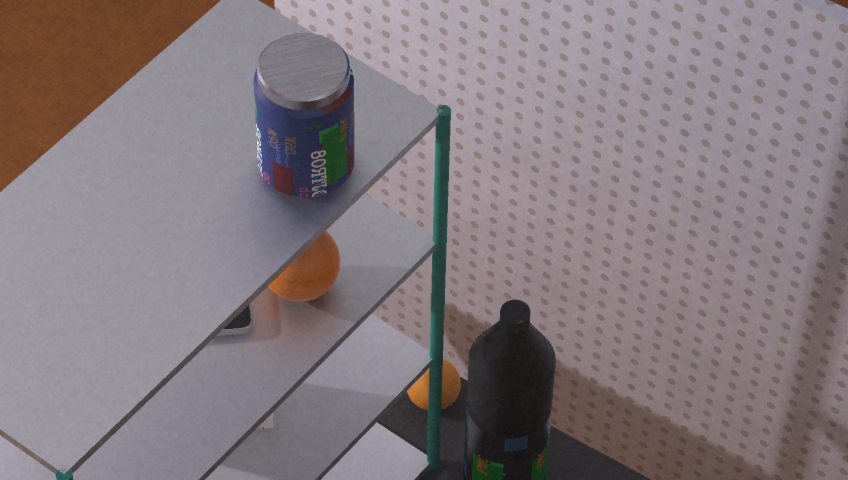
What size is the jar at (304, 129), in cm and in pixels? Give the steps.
Actual size ≈ 14.8 cm
Edge pixels: (303, 33), (305, 196)
Apparent size = √((305 - 303)² + (196 - 33)²) = 163 px
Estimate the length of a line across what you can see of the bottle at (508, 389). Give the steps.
Actual size ≈ 8.6 cm
Edge pixels: (467, 388), (552, 392)
Apparent size = √((552 - 467)² + (392 - 388)²) = 85 px
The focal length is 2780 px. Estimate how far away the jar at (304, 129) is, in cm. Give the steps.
Distance from the camera = focal length · actual size / apparent size = 2780 · 14.8 / 163 = 252.4 cm
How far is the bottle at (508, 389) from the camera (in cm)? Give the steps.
Distance from the camera = focal length · actual size / apparent size = 2780 · 8.6 / 85 = 281.3 cm
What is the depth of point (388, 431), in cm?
301.2
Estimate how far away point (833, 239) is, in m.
2.980
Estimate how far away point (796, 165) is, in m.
2.932
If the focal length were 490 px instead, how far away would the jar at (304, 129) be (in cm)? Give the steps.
Distance from the camera = focal length · actual size / apparent size = 490 · 14.8 / 163 = 44.5 cm
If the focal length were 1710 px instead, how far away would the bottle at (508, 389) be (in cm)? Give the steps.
Distance from the camera = focal length · actual size / apparent size = 1710 · 8.6 / 85 = 173.0 cm
